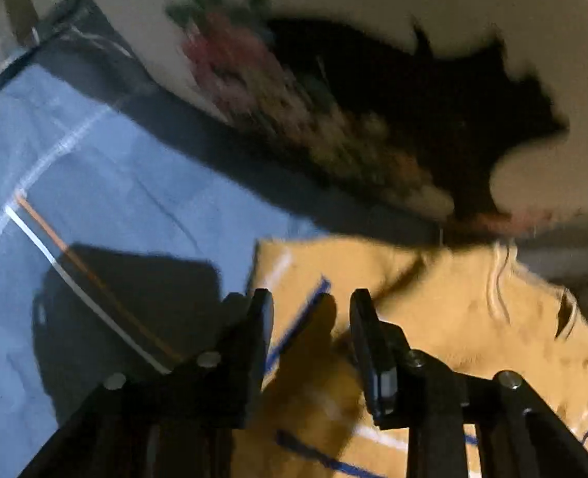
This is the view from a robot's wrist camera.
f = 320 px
Q: Identify whichever of the surface at 350,218 and the surface at 413,174 lies farther from the camera.
A: The surface at 350,218.
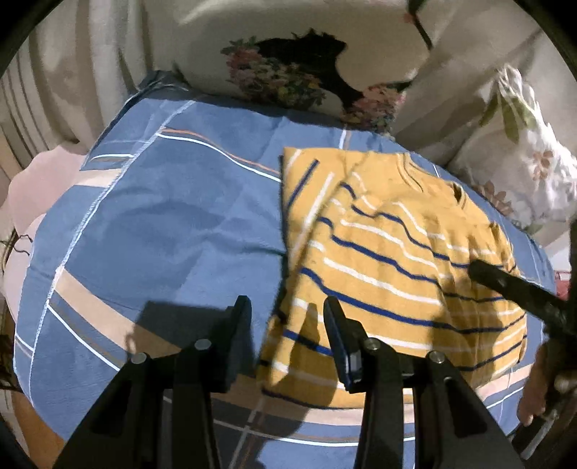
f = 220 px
Q: Identify whichever of the surface at 206,320 and the surface at 152,102 lies farther from the camera.
A: The surface at 152,102.
